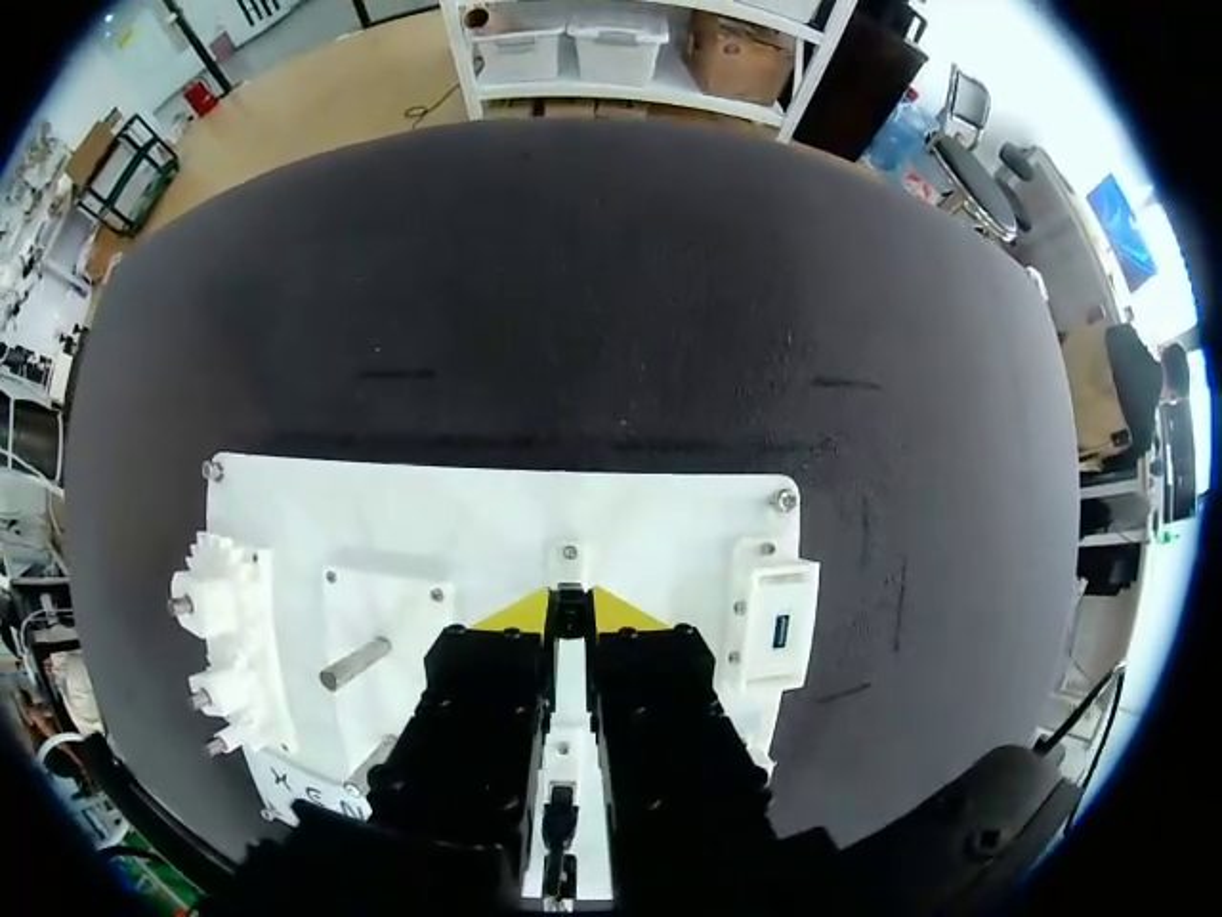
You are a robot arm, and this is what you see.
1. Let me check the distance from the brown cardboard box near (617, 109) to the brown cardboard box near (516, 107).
Just about 33.0 cm.
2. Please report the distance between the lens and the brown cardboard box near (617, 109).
Estimated at 96.1 cm.
